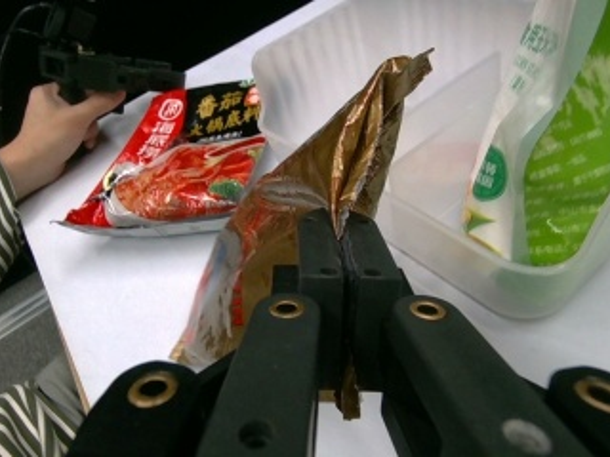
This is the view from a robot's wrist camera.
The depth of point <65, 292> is 30.3 centimeters.
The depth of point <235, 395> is 5.3 centimeters.
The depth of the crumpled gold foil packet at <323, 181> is 11.9 centimeters.
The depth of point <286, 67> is 30.0 centimeters.
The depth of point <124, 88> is 40.5 centimeters.
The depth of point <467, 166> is 25.0 centimeters.
